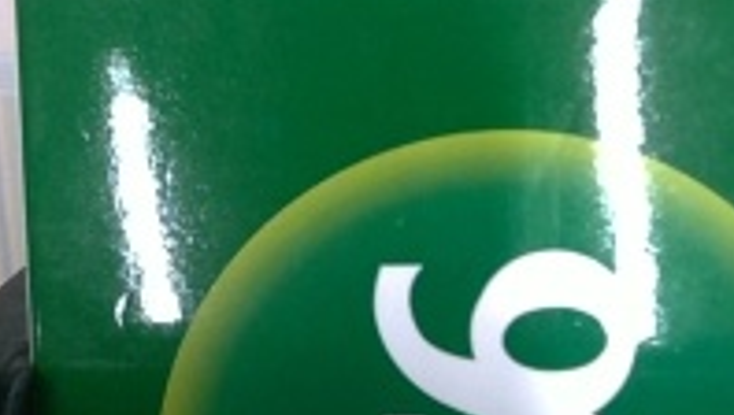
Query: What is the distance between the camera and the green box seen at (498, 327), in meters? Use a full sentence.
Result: In this image, the depth of the green box seen at (498, 327) is roughly 0.065 meters.
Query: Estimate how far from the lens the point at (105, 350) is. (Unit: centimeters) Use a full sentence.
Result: The point at (105, 350) appears at a camera distance of 6.9 centimeters.
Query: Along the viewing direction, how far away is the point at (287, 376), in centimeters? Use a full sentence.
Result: The point at (287, 376) appears at a camera distance of 6.6 centimeters.
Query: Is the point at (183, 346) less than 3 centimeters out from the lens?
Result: no
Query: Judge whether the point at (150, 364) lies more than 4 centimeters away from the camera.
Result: yes
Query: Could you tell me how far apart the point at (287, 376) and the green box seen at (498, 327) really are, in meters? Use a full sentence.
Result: Measured point to point, the point at (287, 376) and the green box seen at (498, 327) are 0.018 meters apart.
